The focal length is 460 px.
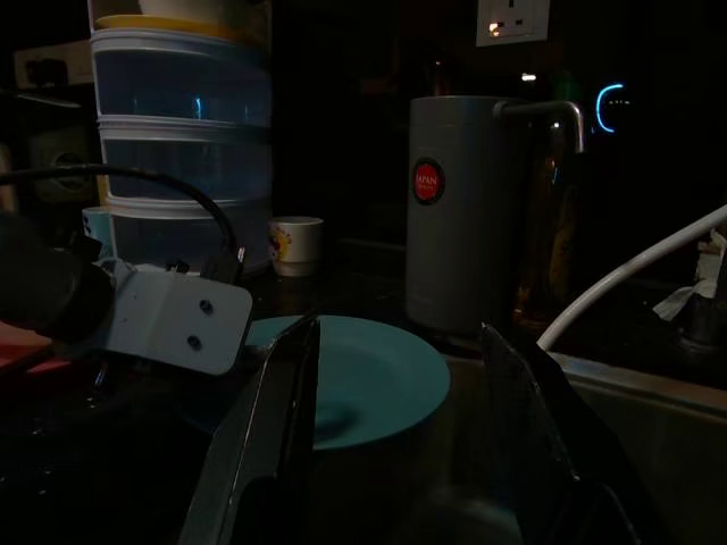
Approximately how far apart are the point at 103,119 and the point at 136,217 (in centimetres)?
12.3

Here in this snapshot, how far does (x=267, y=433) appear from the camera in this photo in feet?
0.236

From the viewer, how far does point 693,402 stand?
0.395 m

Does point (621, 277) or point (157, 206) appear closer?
point (621, 277)

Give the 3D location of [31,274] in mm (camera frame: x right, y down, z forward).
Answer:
(-163, 3, 221)

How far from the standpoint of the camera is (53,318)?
0.735ft

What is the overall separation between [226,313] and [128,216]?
1.347 feet

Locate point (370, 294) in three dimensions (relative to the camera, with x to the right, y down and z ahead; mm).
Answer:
(9, 34, 593)

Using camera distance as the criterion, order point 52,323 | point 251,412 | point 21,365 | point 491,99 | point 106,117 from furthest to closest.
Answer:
point 106,117 > point 491,99 > point 21,365 > point 52,323 > point 251,412

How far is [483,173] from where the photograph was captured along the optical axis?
1.422 feet

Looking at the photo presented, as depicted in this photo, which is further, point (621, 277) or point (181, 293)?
point (621, 277)

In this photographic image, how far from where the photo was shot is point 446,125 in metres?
0.431

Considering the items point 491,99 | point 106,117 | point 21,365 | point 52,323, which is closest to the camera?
point 52,323

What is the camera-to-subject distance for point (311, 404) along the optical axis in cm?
8.8

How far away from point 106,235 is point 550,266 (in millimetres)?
600

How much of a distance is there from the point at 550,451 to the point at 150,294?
22.0 centimetres

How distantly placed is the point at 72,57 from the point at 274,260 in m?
0.609

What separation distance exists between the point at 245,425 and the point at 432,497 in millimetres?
470

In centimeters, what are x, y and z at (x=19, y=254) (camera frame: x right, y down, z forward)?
(-16.8, -0.7, 22.0)

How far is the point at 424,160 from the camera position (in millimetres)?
453

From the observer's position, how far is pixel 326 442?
251mm

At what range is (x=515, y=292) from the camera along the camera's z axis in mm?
498

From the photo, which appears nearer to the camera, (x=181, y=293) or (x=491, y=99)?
(x=181, y=293)
